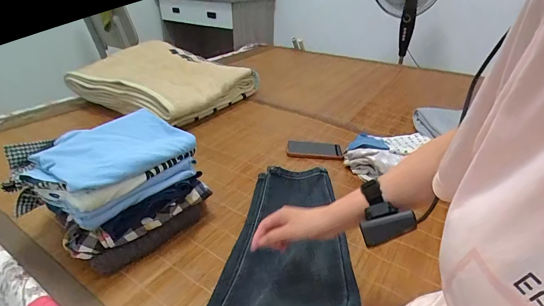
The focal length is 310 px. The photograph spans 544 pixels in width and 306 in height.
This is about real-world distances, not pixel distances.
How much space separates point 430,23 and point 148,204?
149.1 cm

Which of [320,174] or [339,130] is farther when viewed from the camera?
[339,130]

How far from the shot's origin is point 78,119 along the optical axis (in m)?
1.091

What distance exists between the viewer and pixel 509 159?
22.4 centimetres

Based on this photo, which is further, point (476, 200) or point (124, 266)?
point (124, 266)

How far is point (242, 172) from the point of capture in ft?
2.707

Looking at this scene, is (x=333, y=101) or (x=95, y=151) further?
(x=333, y=101)

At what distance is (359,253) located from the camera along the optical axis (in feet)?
1.961

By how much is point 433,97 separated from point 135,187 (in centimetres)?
129.5

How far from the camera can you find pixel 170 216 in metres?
0.594

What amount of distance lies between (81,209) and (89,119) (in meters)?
0.753

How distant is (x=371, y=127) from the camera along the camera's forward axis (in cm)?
107.4

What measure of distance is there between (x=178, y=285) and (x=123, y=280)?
0.311 feet

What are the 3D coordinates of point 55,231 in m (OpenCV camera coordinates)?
(-0.421, 0.153, 0.611)

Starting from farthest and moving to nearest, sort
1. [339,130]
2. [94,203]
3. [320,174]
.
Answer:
[339,130]
[320,174]
[94,203]

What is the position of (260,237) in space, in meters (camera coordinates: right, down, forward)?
(-0.017, 0.131, 0.486)

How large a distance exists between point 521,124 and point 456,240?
0.103 meters

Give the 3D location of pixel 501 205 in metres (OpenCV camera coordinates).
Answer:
(0.160, 0.037, 0.219)

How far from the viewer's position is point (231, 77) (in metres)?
1.379

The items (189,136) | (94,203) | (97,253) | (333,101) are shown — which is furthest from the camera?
(333,101)

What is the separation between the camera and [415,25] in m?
1.471

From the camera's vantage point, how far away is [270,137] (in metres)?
0.980

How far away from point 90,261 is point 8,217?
26.7 centimetres
